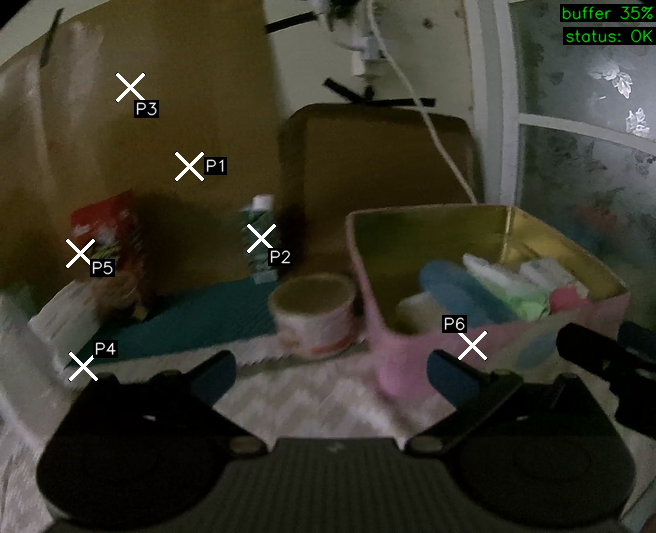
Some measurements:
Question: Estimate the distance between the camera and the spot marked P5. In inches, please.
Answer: around 15.8 inches

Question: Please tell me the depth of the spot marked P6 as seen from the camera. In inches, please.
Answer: around 8.6 inches

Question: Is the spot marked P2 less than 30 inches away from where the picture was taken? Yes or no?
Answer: yes

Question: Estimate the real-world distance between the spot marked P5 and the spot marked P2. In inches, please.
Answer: around 13.6 inches

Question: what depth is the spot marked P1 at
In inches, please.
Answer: around 16.5 inches

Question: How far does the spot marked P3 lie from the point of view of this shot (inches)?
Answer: around 12.7 inches

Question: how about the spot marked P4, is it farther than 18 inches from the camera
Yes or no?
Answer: no

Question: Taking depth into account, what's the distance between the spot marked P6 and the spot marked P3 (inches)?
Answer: around 22.1 inches

